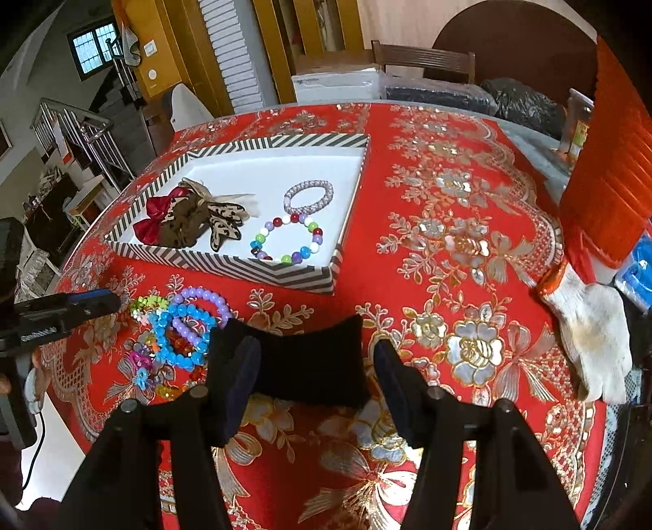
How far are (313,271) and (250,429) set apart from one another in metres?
0.12

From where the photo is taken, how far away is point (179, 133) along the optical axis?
596mm

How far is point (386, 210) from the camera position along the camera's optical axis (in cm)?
24.7

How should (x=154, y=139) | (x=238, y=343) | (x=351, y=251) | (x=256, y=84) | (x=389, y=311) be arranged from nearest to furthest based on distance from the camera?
(x=238, y=343)
(x=389, y=311)
(x=351, y=251)
(x=256, y=84)
(x=154, y=139)

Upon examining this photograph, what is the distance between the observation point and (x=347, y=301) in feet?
0.63

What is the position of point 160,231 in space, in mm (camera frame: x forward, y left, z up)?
(258, 187, 58)

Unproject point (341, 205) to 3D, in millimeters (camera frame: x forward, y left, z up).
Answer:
(257, -29, 79)

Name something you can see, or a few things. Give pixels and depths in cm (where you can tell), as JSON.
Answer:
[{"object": "silver bracelet", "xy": [309, 196]}, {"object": "brown scrunchie", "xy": [179, 228], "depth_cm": 25.5}, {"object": "multicolour bead bracelet", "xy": [285, 239]}, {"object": "black velvet bow", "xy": [302, 363], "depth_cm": 14.4}, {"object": "orange ribbed jug", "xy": [611, 175]}, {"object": "striped tray", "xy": [228, 267], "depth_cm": 20.6}]

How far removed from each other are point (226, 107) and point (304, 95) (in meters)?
0.70

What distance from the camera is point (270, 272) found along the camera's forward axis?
0.628ft

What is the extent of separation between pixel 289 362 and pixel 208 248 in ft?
0.56

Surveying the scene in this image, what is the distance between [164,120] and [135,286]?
4.245 ft

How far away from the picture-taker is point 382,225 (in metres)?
0.23

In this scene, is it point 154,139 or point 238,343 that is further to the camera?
point 154,139

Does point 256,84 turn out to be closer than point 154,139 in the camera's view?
Yes

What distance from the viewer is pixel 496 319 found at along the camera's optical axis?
0.519ft

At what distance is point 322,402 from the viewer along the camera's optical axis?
0.440ft

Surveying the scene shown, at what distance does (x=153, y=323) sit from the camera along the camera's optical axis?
7.56 inches
